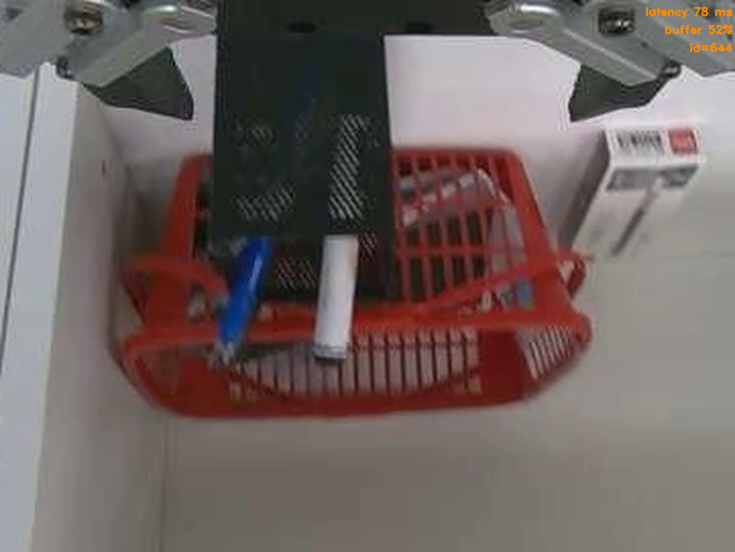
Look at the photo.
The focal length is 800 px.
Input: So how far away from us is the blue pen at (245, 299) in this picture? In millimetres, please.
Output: Approx. 343 millimeters
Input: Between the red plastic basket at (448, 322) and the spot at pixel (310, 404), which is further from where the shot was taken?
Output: The spot at pixel (310, 404)
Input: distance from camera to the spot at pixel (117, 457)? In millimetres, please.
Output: Approx. 416 millimeters
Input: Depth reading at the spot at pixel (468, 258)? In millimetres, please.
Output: Approx. 407 millimeters
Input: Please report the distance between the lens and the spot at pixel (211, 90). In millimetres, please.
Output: Approx. 396 millimeters
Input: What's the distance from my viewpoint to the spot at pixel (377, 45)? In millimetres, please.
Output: Approx. 337 millimeters
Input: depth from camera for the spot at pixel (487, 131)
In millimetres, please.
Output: Approx. 439 millimeters
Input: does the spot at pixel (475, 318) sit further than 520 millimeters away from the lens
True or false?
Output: False
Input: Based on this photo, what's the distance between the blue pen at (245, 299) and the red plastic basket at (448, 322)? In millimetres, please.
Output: Approx. 101 millimeters
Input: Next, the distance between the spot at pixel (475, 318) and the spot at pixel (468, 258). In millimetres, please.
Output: Approx. 36 millimeters
